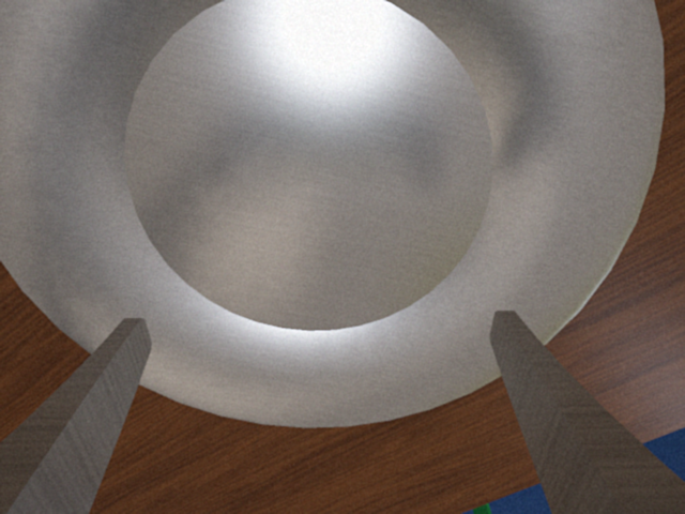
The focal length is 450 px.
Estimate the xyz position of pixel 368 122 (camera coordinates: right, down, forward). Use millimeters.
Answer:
(9, -47, 159)

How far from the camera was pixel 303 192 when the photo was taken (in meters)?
0.173

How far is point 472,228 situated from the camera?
182 mm

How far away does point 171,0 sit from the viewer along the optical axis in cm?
13.7

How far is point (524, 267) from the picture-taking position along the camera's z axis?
0.184 m

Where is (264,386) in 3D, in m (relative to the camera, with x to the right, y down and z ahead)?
(-0.037, 0.061, 0.216)

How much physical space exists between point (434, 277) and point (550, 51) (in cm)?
9.4

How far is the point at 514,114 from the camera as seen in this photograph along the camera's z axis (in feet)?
0.511

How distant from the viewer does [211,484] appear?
27.9 centimetres

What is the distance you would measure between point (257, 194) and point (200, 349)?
80mm

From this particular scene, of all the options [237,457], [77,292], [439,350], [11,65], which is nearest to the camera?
[11,65]

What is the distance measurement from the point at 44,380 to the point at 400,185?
0.669 ft

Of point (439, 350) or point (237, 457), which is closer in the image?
point (439, 350)

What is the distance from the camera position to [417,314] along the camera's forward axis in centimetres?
20.3

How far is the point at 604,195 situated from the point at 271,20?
129mm

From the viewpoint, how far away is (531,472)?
0.906 ft
